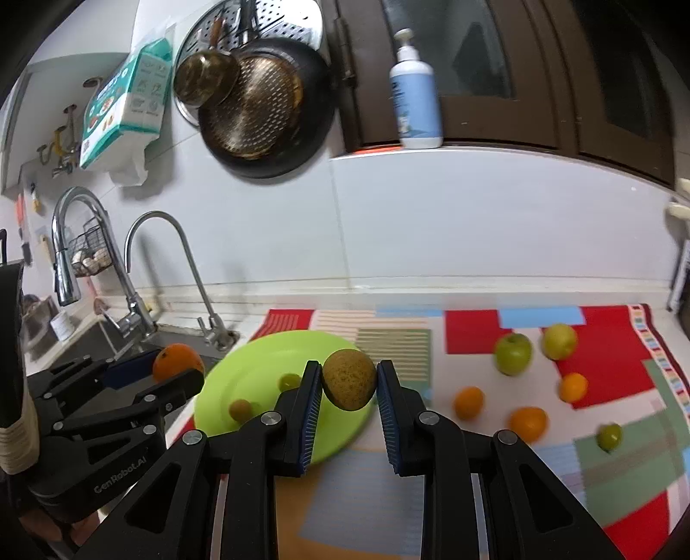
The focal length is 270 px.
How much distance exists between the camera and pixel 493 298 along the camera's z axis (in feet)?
1.18

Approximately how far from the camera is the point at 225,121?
28.5 centimetres

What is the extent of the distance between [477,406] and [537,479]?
0.20 m

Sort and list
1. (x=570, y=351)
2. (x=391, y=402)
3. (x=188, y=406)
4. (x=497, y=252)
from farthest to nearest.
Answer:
1. (x=497, y=252)
2. (x=188, y=406)
3. (x=570, y=351)
4. (x=391, y=402)

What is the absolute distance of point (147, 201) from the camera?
43.5 cm

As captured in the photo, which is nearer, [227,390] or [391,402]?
[391,402]

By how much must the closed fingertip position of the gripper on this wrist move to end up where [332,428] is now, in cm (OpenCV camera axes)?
(-1.7, 9.3, 10.8)

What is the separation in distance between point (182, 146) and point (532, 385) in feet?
2.14

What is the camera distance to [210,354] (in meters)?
0.42

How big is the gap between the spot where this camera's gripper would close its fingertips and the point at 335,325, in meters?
0.28

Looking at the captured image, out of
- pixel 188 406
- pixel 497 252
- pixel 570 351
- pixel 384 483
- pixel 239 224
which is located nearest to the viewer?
pixel 384 483

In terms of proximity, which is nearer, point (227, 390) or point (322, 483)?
point (322, 483)

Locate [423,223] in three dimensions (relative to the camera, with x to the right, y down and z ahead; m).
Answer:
(0.104, -0.102, 0.352)

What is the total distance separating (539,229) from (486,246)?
91mm

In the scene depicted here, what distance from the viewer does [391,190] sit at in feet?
1.11

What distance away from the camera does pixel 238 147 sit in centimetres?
30.7

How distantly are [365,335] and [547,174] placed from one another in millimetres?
358

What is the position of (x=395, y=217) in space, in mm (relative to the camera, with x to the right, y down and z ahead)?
(65, -111, 357)

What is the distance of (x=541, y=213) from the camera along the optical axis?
0.29 m

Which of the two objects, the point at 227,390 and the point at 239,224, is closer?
the point at 227,390

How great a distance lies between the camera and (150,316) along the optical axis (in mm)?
512

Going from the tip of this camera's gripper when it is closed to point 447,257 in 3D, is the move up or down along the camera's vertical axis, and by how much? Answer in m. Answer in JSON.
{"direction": "up", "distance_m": 0.093}

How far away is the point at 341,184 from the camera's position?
1.144ft

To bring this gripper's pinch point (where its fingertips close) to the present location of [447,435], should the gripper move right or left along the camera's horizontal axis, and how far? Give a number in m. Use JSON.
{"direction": "right", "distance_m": 0.027}

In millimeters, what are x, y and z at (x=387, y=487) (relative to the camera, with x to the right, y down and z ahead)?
(34, 166, 185)

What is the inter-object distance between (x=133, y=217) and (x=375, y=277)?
58.7cm

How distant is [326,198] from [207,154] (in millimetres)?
232
